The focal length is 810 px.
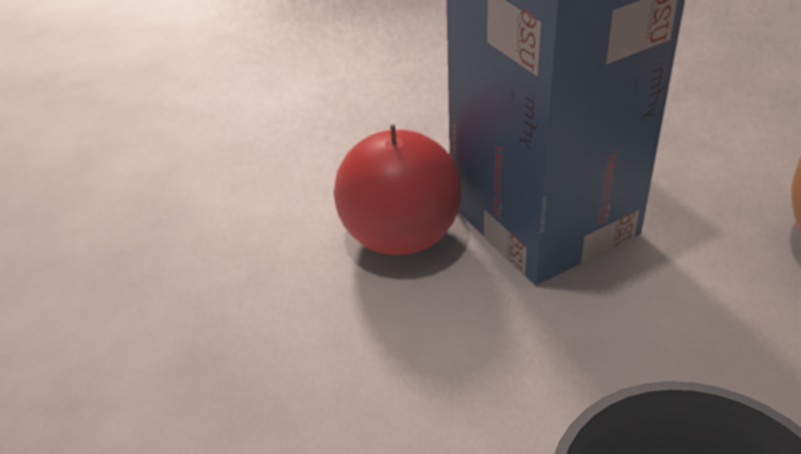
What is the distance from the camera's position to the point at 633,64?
0.332m

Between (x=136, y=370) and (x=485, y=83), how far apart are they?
0.201m

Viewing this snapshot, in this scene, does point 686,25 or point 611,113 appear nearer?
point 611,113

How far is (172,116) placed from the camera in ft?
1.699

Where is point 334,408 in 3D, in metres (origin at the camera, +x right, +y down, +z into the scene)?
(-0.028, 0.076, 0.340)

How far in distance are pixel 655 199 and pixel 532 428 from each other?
164 millimetres

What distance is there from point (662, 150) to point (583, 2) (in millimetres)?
188

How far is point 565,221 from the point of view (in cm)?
36.9

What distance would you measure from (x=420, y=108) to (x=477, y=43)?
16.1cm

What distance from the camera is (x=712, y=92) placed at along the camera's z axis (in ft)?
1.656

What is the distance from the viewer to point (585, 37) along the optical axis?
1.012 ft

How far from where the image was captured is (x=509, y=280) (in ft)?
1.282

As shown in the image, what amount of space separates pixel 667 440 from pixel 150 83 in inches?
16.74

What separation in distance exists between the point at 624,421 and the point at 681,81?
0.332m

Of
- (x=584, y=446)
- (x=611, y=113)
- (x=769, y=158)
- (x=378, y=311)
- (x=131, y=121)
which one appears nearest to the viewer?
(x=584, y=446)

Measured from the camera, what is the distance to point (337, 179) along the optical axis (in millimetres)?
389

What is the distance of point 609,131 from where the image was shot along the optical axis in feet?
1.145

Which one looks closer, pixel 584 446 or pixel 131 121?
pixel 584 446

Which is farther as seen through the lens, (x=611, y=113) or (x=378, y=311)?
(x=378, y=311)

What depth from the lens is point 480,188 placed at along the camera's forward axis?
1.306 ft

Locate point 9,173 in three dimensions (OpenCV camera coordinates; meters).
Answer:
(-0.232, -0.032, 0.481)

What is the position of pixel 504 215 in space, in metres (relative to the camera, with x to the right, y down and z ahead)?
(0.050, -0.006, 0.386)

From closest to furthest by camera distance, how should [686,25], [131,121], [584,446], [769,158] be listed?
[584,446] → [769,158] → [131,121] → [686,25]
